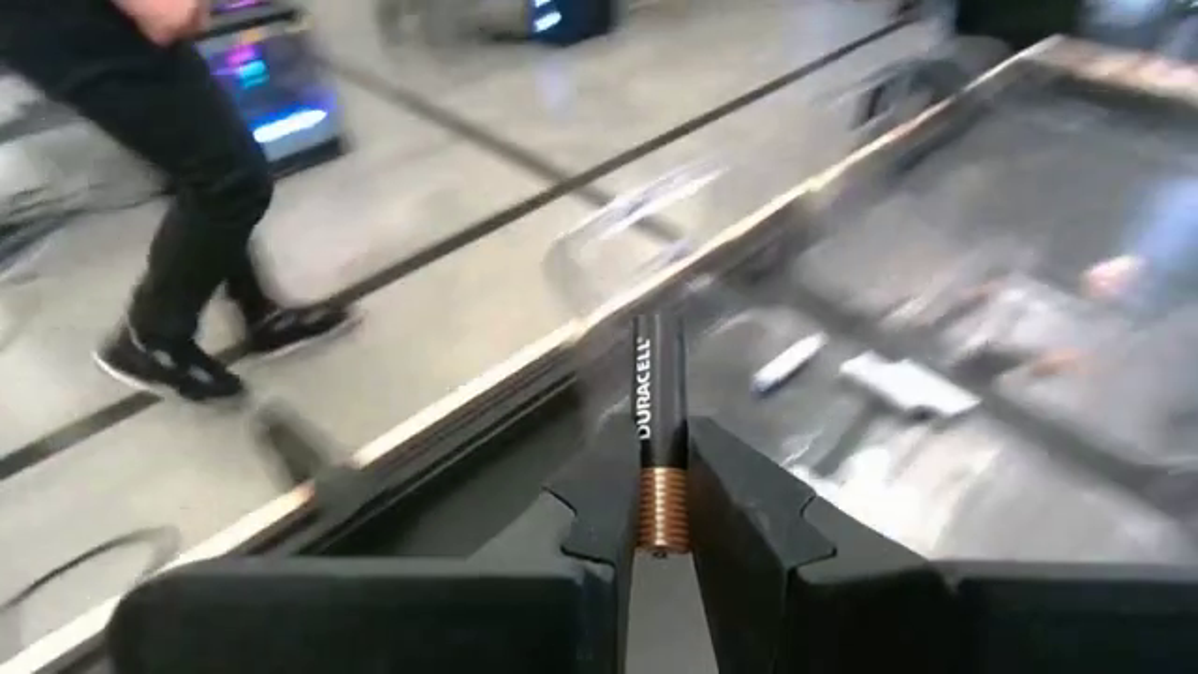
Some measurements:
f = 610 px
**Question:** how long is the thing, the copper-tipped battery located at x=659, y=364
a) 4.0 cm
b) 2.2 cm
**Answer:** a) 4.0 cm

